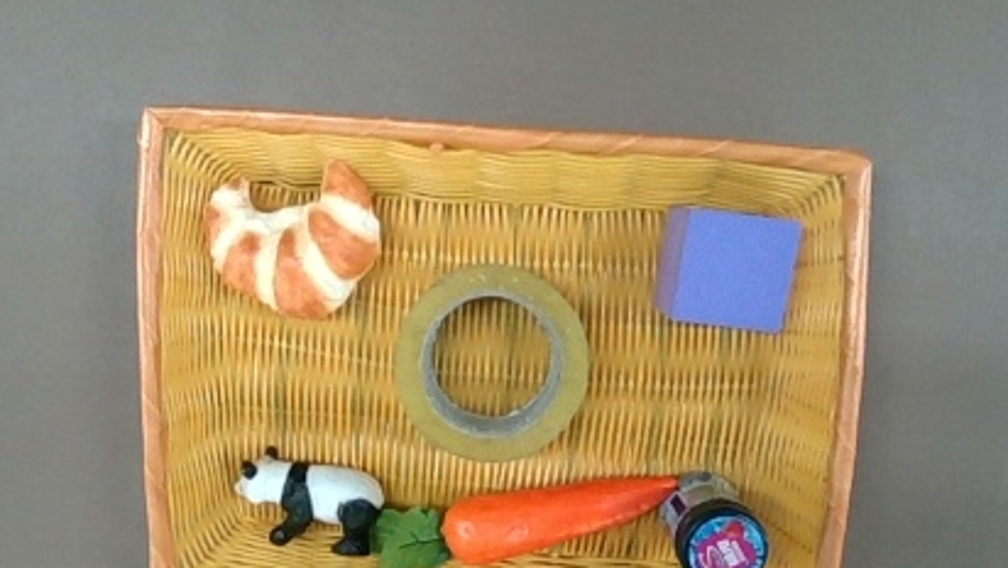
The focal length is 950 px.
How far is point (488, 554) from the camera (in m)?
0.572
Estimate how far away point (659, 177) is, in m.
0.529
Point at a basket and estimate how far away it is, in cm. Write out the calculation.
Location: (752, 407)
Edges: (142, 354), (857, 404)
Apparent size = √((857 - 142)² + (404 - 354)²) = 717 px
Actual size ≈ 39.9 cm
Depth = focal length × actual size / apparent size = 950 × 39.9 / 717 = 52.9 cm
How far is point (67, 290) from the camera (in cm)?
59.3
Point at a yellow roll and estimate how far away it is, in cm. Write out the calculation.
Location: (485, 439)
Edges: (395, 363), (588, 363)
Apparent size = 588 - 395 = 193 px
Actual size ≈ 11.0 cm
Depth = focal length × actual size / apparent size = 950 × 11.0 / 193 = 54.1 cm
